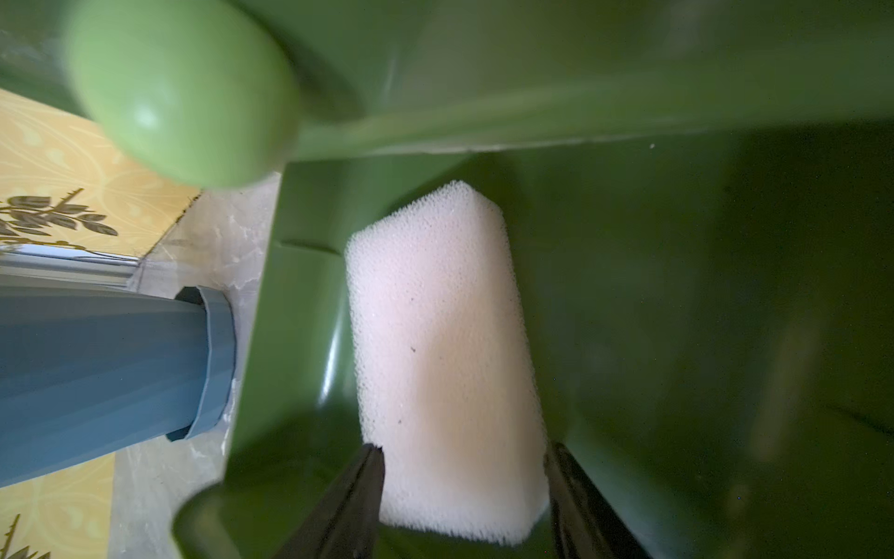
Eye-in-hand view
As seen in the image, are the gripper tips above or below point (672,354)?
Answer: below
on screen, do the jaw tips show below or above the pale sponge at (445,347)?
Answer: below
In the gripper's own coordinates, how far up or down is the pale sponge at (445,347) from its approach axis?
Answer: up by 1.2 cm
